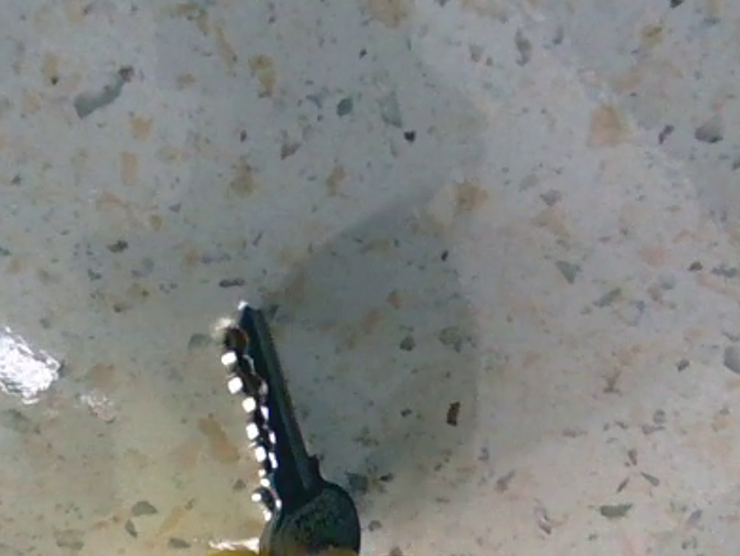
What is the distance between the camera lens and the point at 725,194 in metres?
0.093

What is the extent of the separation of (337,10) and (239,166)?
2.0cm

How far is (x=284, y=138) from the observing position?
0.279 ft

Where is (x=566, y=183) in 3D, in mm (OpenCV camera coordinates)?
(23, -11, 90)

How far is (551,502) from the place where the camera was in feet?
0.339

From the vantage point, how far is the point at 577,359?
0.097 m

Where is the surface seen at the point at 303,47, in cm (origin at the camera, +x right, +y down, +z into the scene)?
(-0.8, -2.5, 8.3)

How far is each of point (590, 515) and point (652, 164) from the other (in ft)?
0.161

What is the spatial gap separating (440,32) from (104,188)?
0.139ft

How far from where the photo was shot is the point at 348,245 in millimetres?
89

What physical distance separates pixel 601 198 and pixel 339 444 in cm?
4.5

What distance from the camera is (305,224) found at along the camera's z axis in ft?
0.289

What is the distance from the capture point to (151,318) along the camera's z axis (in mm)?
89

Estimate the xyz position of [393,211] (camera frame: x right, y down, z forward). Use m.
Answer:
(0.003, -0.008, 0.089)

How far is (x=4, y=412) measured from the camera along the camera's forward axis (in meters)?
0.090

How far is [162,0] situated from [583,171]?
5.2cm

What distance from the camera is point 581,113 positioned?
0.088 m

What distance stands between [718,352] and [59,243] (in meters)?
0.085
